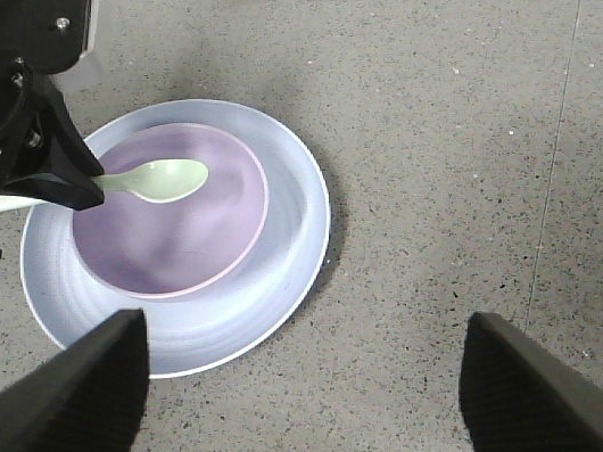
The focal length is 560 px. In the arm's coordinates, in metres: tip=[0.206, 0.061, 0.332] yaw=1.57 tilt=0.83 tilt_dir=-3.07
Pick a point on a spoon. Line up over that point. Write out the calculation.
Spoon: pixel (165, 180)
Where the gripper would land: (332, 443)
Offset right in the picture ≈ -0.115 m
Offset up in the picture ≈ 0.167 m
Picture right, in the arm's axes = (cos(yaw), sin(yaw)) = (cos(1.57), sin(1.57)) = (0.001, 1.000)
Picture up, in the arm's axes = (-sin(yaw), cos(yaw)) = (-1.000, 0.001)
Move = offset right * picture right + offset up * picture up = -0.115 * (0.001, 1.000) + 0.167 * (-1.000, 0.001) = (-0.167, -0.115) m
Target = tip + move = (0.206, 0.061) + (-0.167, -0.115) = (0.039, -0.054) m
Length of the move = sqrt((-0.167)^2 + (-0.115)^2) = 0.203 m
Lined up before the move (within 0.02 m)? 0.203 >= 0.02, so no
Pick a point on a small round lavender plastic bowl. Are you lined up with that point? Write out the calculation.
Small round lavender plastic bowl: pixel (157, 252)
Where the gripper would land: (332, 443)
Offset right in the picture ≈ -0.125 m
Offset up in the picture ≈ 0.127 m
Picture right, in the arm's axes = (cos(yaw), sin(yaw)) = (cos(1.57), sin(1.57)) = (0.001, 1.000)
Picture up, in the arm's axes = (-sin(yaw), cos(yaw)) = (-1.000, 0.001)
Move = offset right * picture right + offset up * picture up = -0.125 * (0.001, 1.000) + 0.127 * (-1.000, 0.001) = (-0.127, -0.125) m
Target = tip + move = (0.206, 0.061) + (-0.127, -0.125) = (0.079, -0.064) m
Length of the move = sqrt((-0.127)^2 + (-0.125)^2) = 0.178 m
Lined up (within 0.02 m)? 0.178 >= 0.02, so no
